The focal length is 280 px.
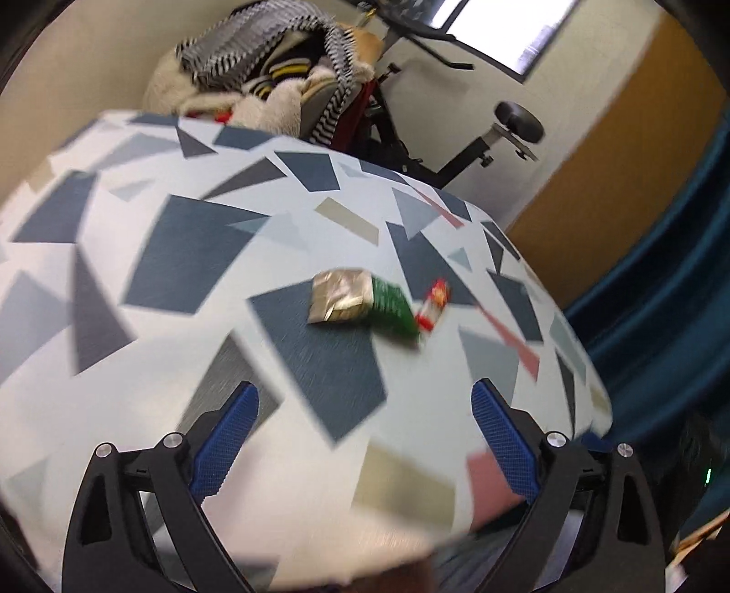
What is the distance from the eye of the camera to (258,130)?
0.412m

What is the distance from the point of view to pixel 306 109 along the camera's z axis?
51.0 cm

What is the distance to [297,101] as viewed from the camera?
483mm

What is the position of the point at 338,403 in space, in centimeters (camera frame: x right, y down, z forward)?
(-1.7, 7.0, 18.6)

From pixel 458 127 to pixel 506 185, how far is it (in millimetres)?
342

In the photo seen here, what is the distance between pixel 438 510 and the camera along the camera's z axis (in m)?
0.160

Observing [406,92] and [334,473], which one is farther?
[406,92]

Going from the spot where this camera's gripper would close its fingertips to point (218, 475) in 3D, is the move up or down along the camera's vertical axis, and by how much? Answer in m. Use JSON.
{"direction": "down", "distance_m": 0.021}

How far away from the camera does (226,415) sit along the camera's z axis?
0.085 meters

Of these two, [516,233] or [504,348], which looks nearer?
[504,348]

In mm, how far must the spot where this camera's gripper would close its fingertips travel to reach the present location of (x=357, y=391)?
73

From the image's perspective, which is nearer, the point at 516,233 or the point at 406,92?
the point at 516,233

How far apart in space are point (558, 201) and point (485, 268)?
0.385m

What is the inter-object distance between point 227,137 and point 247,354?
375mm

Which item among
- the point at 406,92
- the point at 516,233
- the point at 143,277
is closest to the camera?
the point at 143,277

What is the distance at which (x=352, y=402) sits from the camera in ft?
0.627

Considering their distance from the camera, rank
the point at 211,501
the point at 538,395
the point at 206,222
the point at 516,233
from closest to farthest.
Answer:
the point at 211,501 → the point at 206,222 → the point at 538,395 → the point at 516,233

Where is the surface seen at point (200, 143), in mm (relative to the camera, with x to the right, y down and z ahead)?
(-239, -235, 315)

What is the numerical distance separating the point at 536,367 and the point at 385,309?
0.825 feet

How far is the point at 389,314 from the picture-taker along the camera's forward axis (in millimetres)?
228

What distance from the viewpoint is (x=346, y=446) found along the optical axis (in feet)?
0.552

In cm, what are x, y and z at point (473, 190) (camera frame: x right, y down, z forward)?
(50.7, -51.8, 115.1)

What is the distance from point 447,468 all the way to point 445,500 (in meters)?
0.027

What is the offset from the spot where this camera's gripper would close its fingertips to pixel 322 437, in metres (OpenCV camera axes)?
(-0.026, 0.052, 0.035)

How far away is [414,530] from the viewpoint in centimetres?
14.4

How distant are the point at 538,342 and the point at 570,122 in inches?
44.18

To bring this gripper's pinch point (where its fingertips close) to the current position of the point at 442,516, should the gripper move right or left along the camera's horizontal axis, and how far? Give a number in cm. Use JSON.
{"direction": "right", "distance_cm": 5.9}
